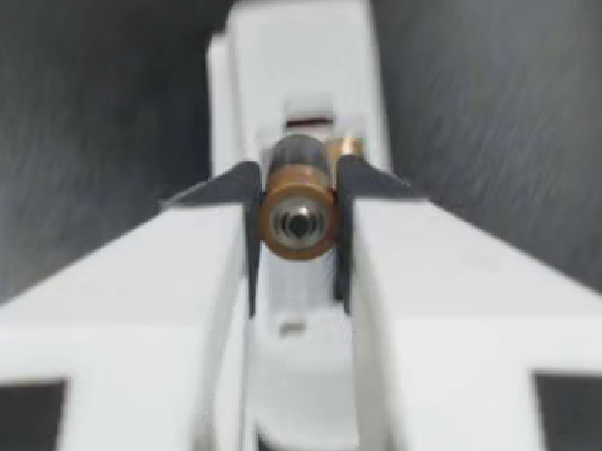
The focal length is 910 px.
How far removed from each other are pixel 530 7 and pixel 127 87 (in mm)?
141

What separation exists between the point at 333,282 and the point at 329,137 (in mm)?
44

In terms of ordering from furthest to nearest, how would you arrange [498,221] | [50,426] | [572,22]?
[572,22] > [498,221] > [50,426]

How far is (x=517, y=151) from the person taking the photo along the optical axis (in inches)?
11.40

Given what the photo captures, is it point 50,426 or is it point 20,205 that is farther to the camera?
point 20,205

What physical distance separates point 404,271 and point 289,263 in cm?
17.6

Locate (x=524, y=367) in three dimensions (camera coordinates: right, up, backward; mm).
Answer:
(16, -10, -64)

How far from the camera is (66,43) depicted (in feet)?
1.025

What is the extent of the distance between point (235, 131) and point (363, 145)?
0.044 m

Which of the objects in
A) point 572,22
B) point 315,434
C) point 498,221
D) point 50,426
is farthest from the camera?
point 572,22

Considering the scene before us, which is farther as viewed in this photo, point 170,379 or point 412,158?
point 412,158

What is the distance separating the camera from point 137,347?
0.217ft

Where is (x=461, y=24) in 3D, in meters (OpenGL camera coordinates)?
(0.055, 0.069, -0.310)

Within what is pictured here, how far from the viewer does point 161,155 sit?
0.293m

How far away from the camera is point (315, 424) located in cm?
24.1

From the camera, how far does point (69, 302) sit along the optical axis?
73 mm

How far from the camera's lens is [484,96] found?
0.298 m

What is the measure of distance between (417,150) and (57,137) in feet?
0.387

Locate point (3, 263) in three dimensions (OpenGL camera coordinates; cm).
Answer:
(-9.2, -1.2, -27.9)

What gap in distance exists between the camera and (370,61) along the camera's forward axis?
0.898 ft

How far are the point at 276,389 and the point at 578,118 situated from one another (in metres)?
0.134

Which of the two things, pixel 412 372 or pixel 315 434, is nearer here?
pixel 412 372

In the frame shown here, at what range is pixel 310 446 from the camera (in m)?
0.242
